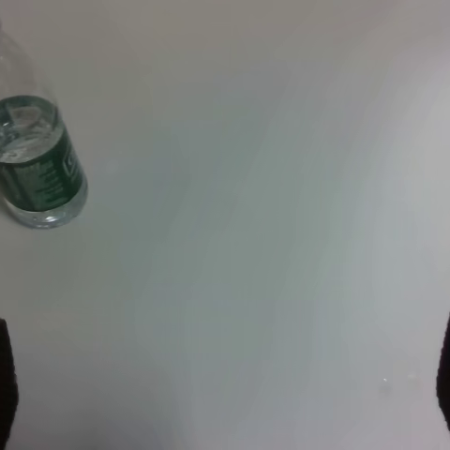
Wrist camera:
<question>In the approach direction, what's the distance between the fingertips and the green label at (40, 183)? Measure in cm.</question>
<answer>24.8 centimeters.</answer>
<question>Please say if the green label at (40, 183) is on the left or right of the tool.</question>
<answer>Left.</answer>
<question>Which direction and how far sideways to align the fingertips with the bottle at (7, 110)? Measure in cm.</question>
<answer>Left by 12.1 centimeters.</answer>
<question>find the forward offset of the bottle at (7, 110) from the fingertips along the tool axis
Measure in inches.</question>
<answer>9.2 inches.</answer>
